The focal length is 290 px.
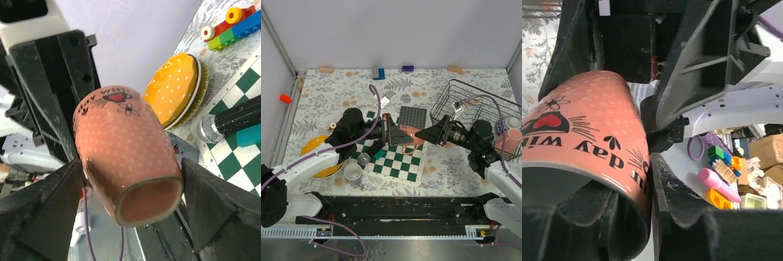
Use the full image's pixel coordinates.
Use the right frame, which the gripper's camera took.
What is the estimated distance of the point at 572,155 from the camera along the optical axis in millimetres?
93

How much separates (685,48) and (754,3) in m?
0.137

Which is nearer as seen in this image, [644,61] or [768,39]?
[644,61]

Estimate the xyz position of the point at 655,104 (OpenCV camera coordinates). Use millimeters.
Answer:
(2, -13, 140)

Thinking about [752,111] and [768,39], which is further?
[752,111]

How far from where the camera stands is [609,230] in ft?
0.223

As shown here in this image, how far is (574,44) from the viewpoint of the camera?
17.5 centimetres

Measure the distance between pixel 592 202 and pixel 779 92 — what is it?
1.494 feet

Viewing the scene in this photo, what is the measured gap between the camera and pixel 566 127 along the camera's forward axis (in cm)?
10.5

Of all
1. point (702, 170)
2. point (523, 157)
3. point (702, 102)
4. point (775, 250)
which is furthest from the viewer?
point (702, 170)

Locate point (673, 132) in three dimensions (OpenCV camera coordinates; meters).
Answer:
(0.033, 0.003, 0.465)

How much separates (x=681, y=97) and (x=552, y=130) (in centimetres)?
8.1

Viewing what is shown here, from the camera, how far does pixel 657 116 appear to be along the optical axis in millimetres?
142

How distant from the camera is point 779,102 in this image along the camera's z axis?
46.5cm

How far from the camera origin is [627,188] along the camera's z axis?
0.320ft

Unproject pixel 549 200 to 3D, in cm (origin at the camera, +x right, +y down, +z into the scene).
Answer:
(-5.0, 3.4, 14.0)

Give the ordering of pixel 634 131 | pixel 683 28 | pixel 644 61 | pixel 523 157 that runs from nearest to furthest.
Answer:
1. pixel 523 157
2. pixel 634 131
3. pixel 683 28
4. pixel 644 61

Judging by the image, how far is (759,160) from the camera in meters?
3.052

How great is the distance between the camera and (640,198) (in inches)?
4.03

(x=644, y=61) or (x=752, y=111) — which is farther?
(x=752, y=111)

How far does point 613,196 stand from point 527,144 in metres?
0.035

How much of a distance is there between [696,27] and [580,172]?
0.101m

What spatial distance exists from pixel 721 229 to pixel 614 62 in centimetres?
19.3
